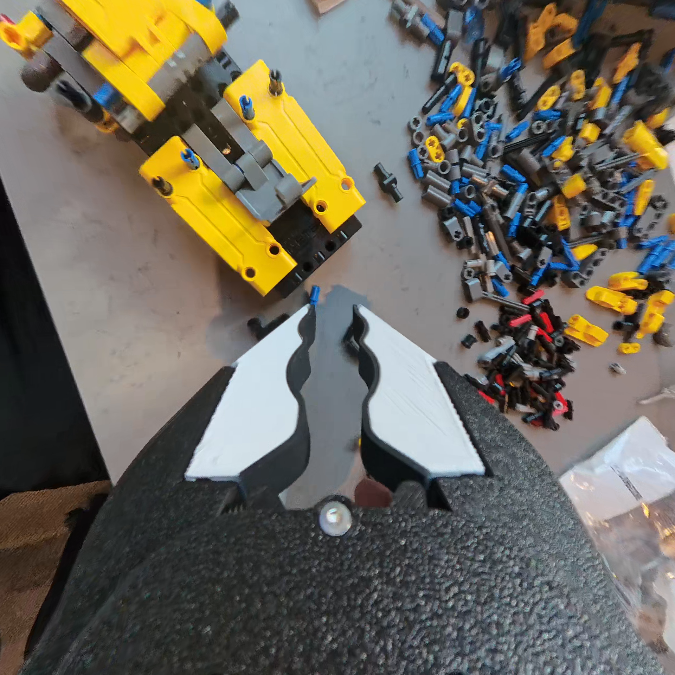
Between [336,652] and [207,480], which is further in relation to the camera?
[207,480]

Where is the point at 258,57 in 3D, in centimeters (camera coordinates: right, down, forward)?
(-4.1, -14.5, 14.7)

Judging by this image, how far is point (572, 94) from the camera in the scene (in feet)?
0.57

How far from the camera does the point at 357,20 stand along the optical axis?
152 mm

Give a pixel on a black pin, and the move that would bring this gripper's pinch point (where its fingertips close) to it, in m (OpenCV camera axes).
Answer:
(389,181), offset (0.030, -0.076, 0.011)

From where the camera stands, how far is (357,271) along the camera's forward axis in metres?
0.18

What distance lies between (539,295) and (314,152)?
0.18 metres

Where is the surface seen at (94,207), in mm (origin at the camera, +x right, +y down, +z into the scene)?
(-125, -67, 146)

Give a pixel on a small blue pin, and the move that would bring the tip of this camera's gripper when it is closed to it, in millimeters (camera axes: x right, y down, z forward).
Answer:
[315,294], offset (-13, -12, 16)

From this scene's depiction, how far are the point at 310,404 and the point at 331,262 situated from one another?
3.63 inches

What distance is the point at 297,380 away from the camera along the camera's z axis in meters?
0.09

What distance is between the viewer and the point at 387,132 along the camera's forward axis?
0.17 meters

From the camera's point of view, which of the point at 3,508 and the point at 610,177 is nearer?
the point at 610,177

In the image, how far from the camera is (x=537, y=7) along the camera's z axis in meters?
0.17

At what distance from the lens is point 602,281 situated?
0.21 metres

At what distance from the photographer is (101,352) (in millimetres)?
158

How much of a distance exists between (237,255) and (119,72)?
0.07 metres

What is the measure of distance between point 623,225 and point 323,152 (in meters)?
0.22

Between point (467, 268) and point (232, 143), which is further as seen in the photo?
point (467, 268)
